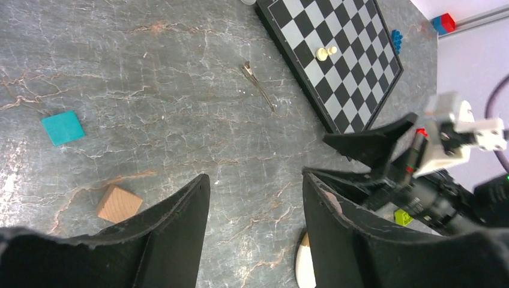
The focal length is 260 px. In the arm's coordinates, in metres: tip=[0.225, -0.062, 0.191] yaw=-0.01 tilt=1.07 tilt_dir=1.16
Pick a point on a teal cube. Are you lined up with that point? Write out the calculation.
Teal cube: pixel (63, 128)
Going straight down, the gripper lands at: (162, 168)
Offset right in the picture ≈ -0.092 m
Offset up in the picture ≈ 0.038 m
Picture right, in the arm's axes = (cos(yaw), sin(yaw)) = (cos(-0.01), sin(-0.01)) = (1.000, -0.010)
Picture up, in the arm's axes = (-sin(yaw), cos(yaw)) = (0.010, 1.000)
Move = offset right × picture right + offset up × picture up = -0.092 × (1.000, -0.010) + 0.038 × (0.010, 1.000) = (-0.092, 0.039) m
Target = tip + move = (0.225, -0.062) + (-0.092, 0.039) = (0.133, -0.023) m
Distance to move = √((-0.092)² + 0.039²) = 0.100 m
Lined up (within 0.02 m)? 0.100 ≥ 0.02, so no
